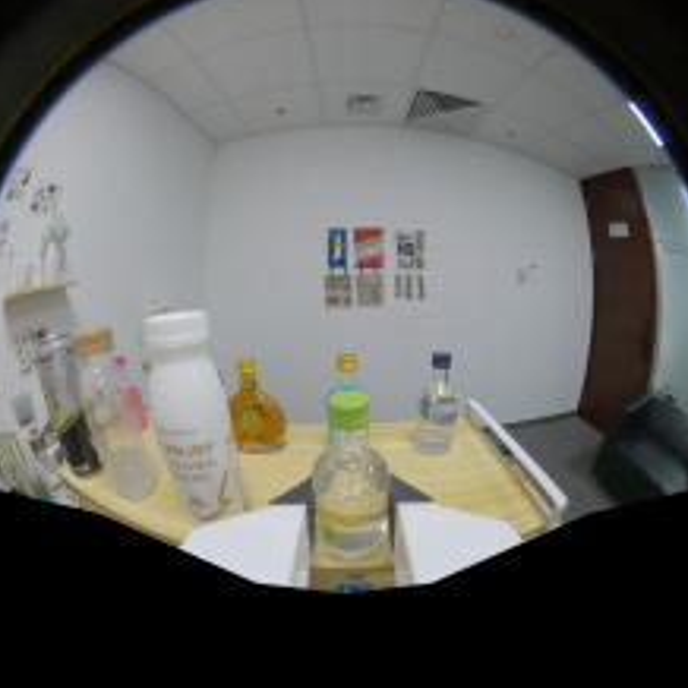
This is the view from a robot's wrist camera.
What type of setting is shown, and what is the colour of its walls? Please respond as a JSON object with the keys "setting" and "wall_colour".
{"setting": "indoor room", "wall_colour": "white"}
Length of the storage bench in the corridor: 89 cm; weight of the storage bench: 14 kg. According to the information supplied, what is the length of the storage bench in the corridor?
89 cm
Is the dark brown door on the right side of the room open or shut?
The dark brown door appears to be shut.
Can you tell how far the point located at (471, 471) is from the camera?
21.0 cm
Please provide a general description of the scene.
Several bottles of various shapes and colours stand on a light wooden surface in a white-walled room. Colourful pictures are mounted on the far wall, and a dark door and a black seat are visible on the right. The white jaws of a gripper appear at the bottom of the view.
